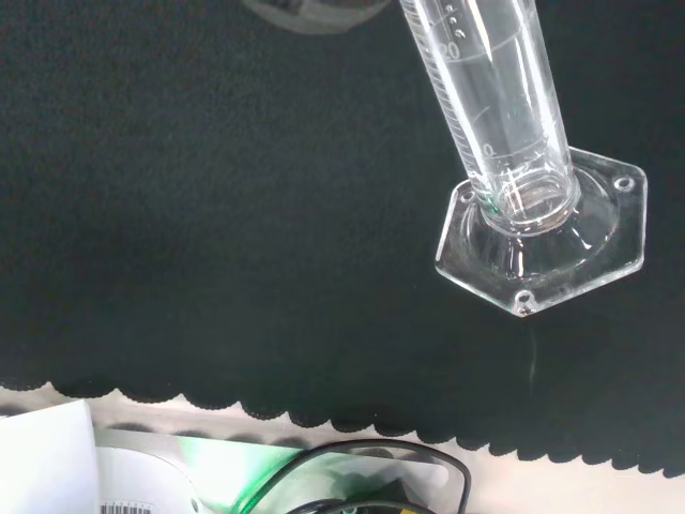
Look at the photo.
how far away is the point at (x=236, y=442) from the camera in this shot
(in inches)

16.8 inches.

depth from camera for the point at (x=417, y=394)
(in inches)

18.0 inches.

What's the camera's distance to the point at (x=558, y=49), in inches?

12.9 inches.

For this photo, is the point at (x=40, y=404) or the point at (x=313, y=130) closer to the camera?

The point at (x=313, y=130).

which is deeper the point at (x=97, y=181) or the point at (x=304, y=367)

The point at (x=304, y=367).

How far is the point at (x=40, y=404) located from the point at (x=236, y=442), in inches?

4.7 inches.

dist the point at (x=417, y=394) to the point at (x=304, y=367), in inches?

3.6 inches.

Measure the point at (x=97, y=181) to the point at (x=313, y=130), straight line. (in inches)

4.1 inches.

